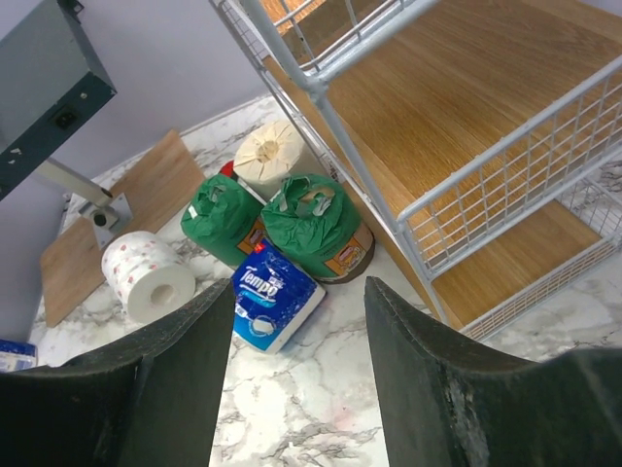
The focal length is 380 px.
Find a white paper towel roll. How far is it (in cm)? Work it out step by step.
Pixel: (152, 282)
Edge pixels: (115, 292), (177, 256)
Size in the image = √((177 − 115)² + (292 − 256)²) = 72 px
Real size ≈ 10.4 cm
Distance = focal length × real size ÷ size in the image = 380 × 10.4 ÷ 72 = 54.9 cm
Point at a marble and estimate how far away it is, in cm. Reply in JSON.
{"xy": [298, 406], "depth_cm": 47.9}
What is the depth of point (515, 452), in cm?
4.5
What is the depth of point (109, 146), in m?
0.902
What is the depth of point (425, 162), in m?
0.249
